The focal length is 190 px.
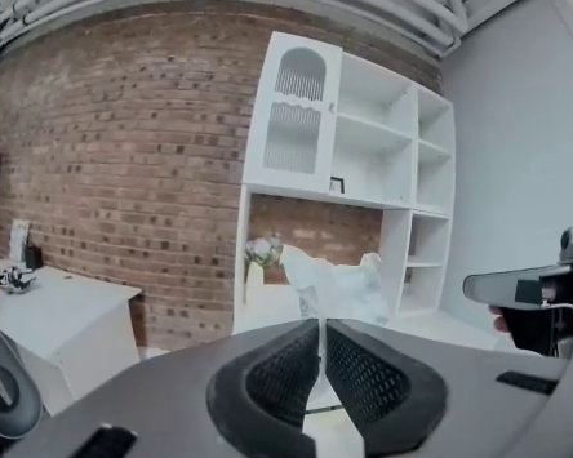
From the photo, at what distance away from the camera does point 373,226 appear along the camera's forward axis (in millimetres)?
1024

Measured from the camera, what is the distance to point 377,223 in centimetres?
102.7

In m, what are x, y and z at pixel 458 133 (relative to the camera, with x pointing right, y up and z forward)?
(1.169, 0.671, 0.941)

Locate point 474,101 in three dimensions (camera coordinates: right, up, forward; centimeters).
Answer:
(120.6, 86.1, 77.4)

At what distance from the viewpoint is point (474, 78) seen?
72.9 cm

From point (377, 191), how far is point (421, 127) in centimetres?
56.2

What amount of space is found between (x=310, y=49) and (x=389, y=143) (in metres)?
0.55

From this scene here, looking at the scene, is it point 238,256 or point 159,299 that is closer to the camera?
point 238,256

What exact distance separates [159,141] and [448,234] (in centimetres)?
150.0

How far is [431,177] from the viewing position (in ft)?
2.86

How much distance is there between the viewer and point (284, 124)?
620 millimetres

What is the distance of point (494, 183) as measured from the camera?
28.22 inches

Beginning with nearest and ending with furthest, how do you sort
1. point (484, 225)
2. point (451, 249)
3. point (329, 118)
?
point (329, 118) → point (484, 225) → point (451, 249)

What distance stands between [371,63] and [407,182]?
22.21 inches

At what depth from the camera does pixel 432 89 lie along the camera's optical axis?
100.8 cm

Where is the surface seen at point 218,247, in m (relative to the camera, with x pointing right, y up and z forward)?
(-0.325, -0.087, 0.933)

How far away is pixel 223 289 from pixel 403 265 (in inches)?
33.59

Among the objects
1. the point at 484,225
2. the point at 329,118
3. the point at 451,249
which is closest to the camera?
the point at 329,118

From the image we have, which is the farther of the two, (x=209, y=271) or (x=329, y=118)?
(x=209, y=271)

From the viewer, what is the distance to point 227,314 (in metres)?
0.96

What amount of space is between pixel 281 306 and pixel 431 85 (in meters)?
1.81

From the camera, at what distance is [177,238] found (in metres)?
0.90

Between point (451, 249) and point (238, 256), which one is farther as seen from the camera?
point (451, 249)
